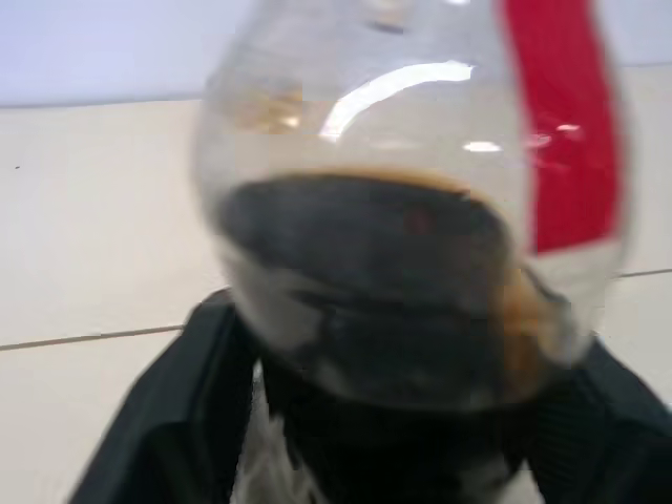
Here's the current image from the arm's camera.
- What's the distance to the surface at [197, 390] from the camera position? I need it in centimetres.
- 6.1 cm or so.
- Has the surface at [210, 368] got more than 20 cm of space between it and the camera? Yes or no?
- no
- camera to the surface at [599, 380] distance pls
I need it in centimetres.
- It's roughly 7.0 cm from the lens.
